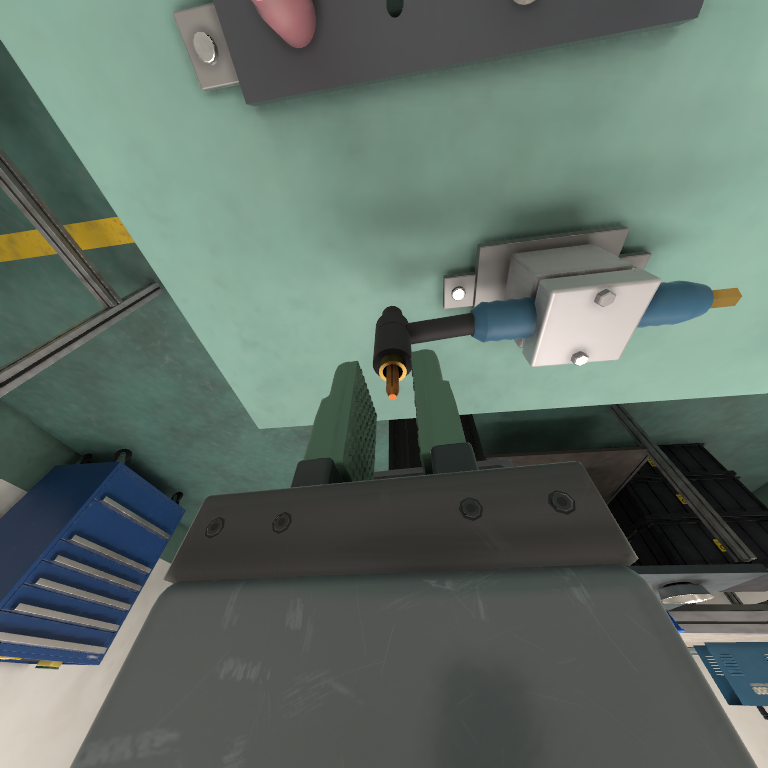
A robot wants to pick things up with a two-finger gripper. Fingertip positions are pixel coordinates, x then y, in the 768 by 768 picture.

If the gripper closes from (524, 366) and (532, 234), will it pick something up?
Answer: Yes

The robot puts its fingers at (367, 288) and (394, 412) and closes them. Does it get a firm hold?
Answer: No

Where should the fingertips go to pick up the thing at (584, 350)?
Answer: [[508, 360], [531, 235]]

